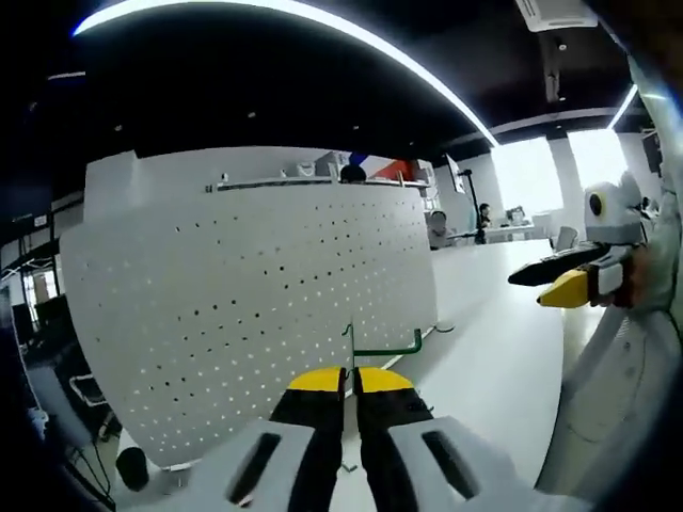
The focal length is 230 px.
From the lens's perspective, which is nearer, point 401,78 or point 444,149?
point 401,78

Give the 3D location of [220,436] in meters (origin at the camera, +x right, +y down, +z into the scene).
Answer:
(-0.181, 0.254, 0.213)

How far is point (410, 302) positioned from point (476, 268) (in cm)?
78.4

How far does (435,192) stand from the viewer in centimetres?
451.5

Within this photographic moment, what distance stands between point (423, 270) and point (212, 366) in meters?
0.481

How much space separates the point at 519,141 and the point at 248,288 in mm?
6433

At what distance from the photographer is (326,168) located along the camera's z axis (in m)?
2.893

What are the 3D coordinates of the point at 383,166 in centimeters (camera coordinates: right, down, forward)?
(82.9, -206.3, 459.8)

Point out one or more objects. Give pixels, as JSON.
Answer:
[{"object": "green hook", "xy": [386, 352]}]

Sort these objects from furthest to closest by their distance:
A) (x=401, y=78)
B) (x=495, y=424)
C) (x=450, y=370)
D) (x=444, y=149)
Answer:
1. (x=444, y=149)
2. (x=401, y=78)
3. (x=450, y=370)
4. (x=495, y=424)

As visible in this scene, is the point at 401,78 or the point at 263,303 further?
the point at 401,78

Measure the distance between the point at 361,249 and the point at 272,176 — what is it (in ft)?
9.324

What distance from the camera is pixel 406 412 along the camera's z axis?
0.061 meters

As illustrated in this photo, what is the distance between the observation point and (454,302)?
0.694 m

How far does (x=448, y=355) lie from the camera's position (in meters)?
0.413

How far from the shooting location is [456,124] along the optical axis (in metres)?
3.421

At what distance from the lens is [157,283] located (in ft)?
0.632

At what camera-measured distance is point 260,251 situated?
281 millimetres
